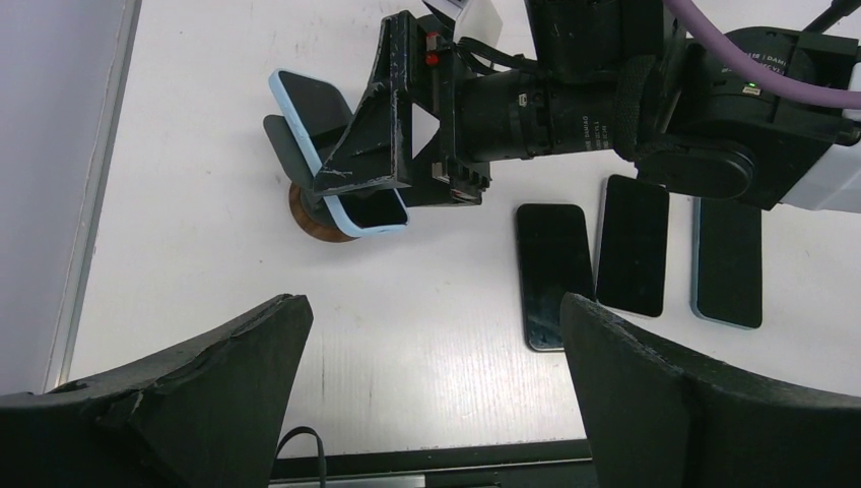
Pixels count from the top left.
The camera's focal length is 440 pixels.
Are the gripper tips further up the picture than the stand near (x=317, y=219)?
No.
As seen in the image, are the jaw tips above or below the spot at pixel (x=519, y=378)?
In the image, the jaw tips are above the spot at pixel (x=519, y=378).
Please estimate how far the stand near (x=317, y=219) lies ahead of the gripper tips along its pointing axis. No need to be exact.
The stand near (x=317, y=219) is 184 mm ahead.
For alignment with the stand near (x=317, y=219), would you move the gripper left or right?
I'd say left.
